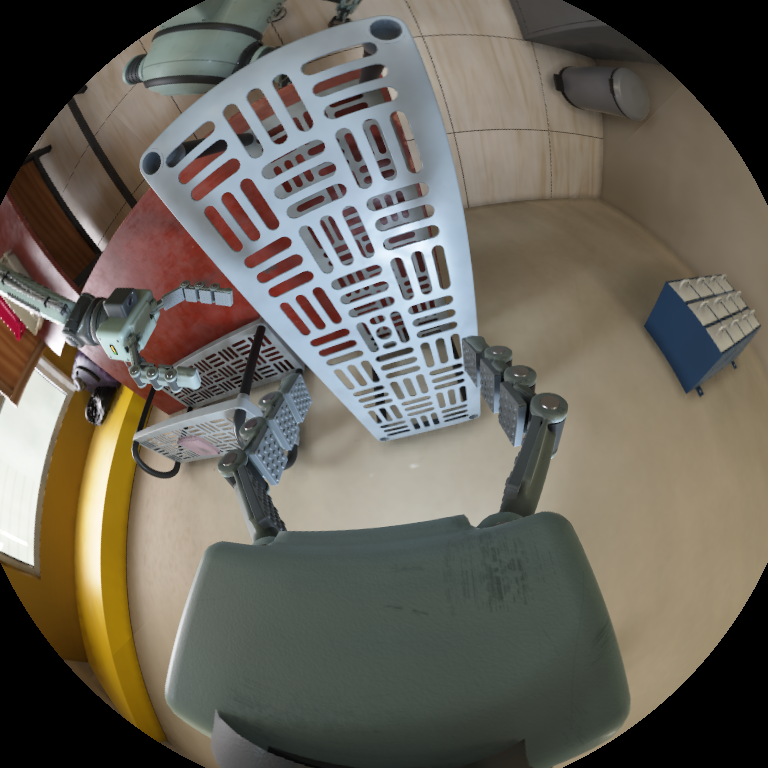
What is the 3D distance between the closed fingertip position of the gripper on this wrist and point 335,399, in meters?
0.479

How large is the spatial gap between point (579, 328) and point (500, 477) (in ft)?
1.404

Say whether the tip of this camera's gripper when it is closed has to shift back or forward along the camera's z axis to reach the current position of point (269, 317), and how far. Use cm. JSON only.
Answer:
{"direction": "forward", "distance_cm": 7.8}

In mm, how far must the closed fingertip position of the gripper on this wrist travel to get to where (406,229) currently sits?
119

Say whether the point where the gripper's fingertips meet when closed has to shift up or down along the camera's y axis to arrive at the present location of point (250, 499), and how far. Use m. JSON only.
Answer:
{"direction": "down", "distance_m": 0.043}

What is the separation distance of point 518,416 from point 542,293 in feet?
2.279

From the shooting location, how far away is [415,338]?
0.913 ft

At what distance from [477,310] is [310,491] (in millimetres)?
602

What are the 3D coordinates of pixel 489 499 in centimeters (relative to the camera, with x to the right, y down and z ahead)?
(18.7, 20.4, 39.4)

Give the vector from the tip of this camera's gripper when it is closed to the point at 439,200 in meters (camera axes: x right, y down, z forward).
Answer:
(0.042, -0.131, 0.002)

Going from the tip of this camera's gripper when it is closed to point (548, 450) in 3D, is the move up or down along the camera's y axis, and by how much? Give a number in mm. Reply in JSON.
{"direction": "down", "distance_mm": 26}

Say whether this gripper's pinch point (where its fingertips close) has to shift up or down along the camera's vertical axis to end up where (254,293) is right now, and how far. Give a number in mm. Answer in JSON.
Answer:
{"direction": "up", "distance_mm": 78}

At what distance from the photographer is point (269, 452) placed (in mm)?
105

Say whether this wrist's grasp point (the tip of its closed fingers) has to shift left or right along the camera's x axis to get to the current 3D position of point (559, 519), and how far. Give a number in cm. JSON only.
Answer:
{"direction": "right", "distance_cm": 3.2}

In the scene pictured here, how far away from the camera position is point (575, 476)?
1.164ft

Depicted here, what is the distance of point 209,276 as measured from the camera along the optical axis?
1.393 ft

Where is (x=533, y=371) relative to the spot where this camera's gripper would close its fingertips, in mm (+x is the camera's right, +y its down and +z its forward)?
(65, -1, -53)

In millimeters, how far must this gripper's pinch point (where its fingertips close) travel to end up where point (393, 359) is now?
157

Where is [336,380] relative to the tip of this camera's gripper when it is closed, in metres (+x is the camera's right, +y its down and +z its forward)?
(-0.061, 0.000, 0.177)

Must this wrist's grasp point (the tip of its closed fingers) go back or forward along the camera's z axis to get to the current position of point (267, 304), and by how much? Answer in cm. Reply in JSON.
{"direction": "forward", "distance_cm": 6.5}
